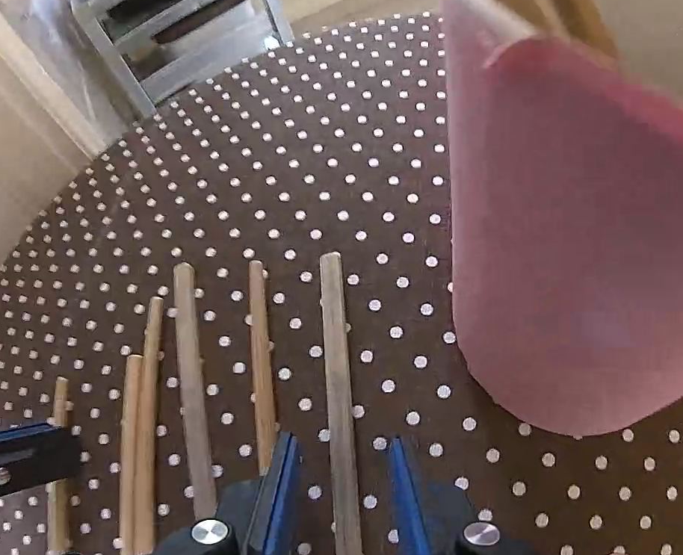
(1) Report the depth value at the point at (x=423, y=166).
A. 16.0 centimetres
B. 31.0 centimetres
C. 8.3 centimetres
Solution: A
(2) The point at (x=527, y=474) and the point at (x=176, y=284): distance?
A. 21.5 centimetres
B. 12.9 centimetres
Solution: B
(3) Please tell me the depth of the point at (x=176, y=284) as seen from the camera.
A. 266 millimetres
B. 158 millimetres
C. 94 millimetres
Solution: B
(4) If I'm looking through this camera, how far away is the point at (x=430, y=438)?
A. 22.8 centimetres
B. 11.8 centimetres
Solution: B
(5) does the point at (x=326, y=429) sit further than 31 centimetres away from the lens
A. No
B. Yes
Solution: A
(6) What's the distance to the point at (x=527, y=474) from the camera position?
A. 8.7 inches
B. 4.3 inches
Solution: B
